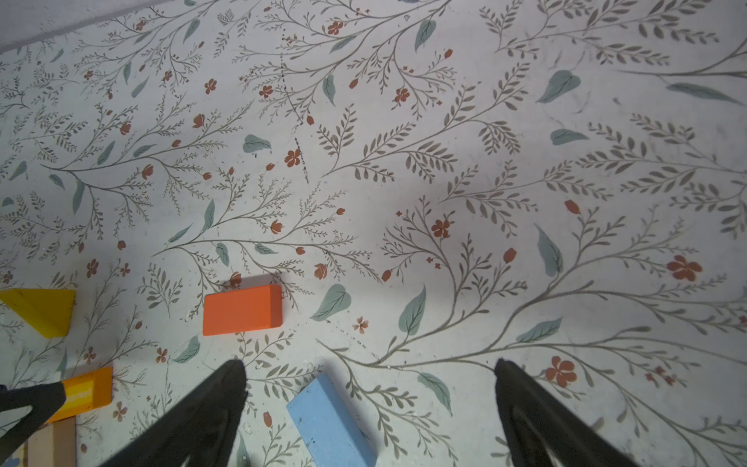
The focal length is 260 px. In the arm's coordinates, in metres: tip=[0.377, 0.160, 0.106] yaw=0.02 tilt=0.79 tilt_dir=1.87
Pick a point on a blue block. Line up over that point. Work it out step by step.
Blue block: pixel (329, 420)
Spot straight below the gripper: (404, 345)
Error right in the image ≈ -0.048 m
Error up in the image ≈ -0.042 m
Image right, in the arm's axes = (cos(yaw), sin(yaw)) = (cos(0.02), sin(0.02)) = (1.000, 0.020)
Image up, in the arm's axes = (-sin(yaw), cos(yaw)) = (-0.020, 1.000)
Move = error right × image right + error up × image up = -0.048 × (1.000, 0.020) + (-0.042) × (-0.020, 1.000) = (-0.047, -0.043) m
New position = tip + move = (0.377, 0.160) + (-0.047, -0.043) = (0.330, 0.117) m
Length of the move = √((-0.047)² + (-0.043)²) = 0.064 m
Already lined up (within 0.02 m)? 0.064 ≥ 0.02, so no
